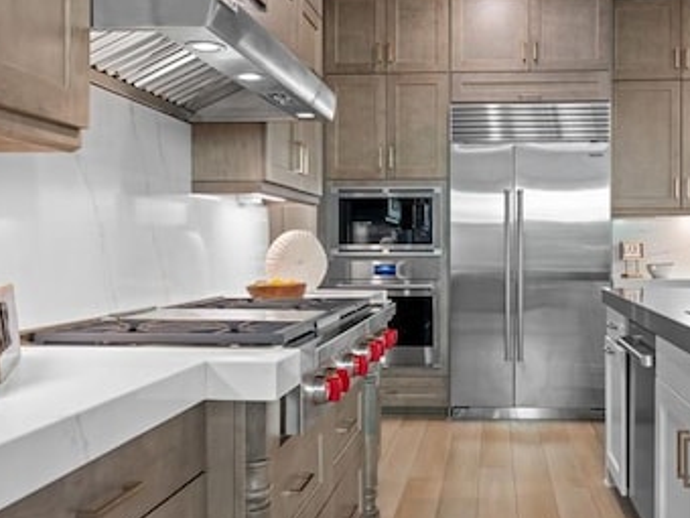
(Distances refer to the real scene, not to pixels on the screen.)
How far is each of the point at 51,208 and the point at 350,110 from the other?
9.96 ft

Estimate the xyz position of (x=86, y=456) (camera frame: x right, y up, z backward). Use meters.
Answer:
(-0.32, -0.24, -0.99)

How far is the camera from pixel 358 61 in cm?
478

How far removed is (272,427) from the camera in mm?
1483

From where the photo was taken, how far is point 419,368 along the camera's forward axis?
184 inches

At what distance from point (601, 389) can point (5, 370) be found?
3.86 m

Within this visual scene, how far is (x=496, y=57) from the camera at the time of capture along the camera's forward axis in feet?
15.1

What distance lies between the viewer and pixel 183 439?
4.42ft

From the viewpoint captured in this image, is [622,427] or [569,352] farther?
[569,352]

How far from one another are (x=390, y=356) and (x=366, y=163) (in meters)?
1.24

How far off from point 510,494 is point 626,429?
0.69 meters

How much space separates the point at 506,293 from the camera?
14.9ft

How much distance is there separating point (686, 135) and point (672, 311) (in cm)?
305

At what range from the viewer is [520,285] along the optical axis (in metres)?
4.51

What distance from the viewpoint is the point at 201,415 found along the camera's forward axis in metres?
1.43

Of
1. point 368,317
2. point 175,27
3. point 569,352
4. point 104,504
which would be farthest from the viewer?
point 569,352

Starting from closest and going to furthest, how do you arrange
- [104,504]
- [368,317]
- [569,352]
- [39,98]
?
[104,504] → [39,98] → [368,317] → [569,352]

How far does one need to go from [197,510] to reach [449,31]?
12.8 feet

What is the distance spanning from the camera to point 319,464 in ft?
6.38

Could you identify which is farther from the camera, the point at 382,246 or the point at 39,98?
the point at 382,246

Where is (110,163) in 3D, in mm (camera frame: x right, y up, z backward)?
(-661, 276, -2259)

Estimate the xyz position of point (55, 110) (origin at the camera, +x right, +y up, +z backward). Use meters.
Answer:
(-0.52, 0.27, -1.46)
